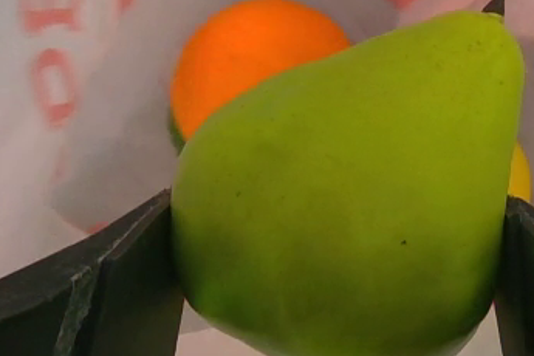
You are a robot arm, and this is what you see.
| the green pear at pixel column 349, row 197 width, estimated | 76 millimeters |
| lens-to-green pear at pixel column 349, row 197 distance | 106 millimeters |
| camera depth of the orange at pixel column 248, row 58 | 238 millimeters |
